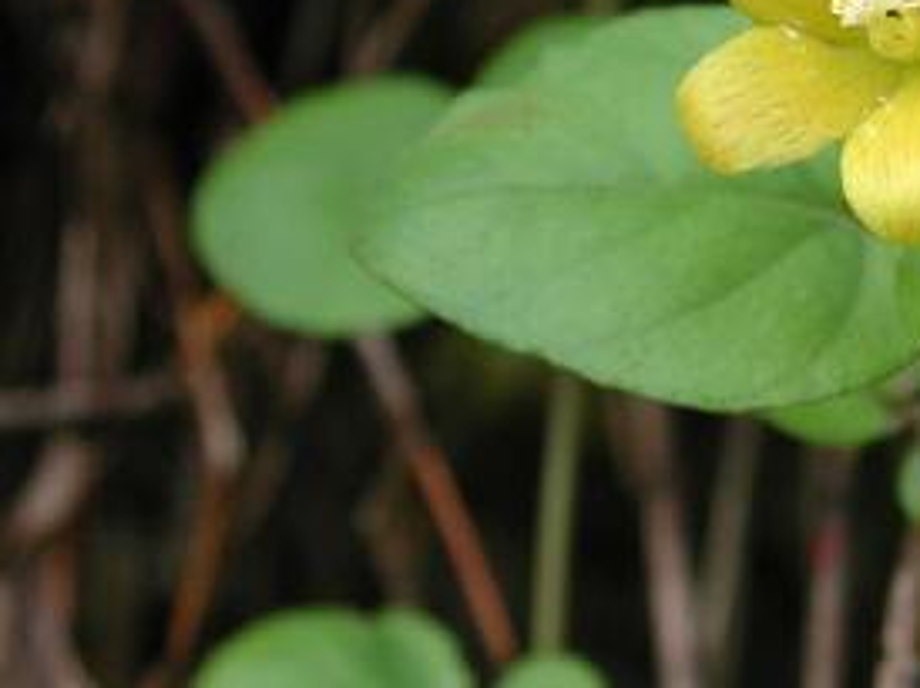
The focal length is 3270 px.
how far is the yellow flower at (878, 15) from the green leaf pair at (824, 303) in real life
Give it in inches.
0.5 inches
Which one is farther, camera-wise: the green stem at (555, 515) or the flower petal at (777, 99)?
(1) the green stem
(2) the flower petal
1
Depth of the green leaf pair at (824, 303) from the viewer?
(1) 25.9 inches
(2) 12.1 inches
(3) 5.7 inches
3
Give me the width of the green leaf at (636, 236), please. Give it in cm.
1.7 centimeters
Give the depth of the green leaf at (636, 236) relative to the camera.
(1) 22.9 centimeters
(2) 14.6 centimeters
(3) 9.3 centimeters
2
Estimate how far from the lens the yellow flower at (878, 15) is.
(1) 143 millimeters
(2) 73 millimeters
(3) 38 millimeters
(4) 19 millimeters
1
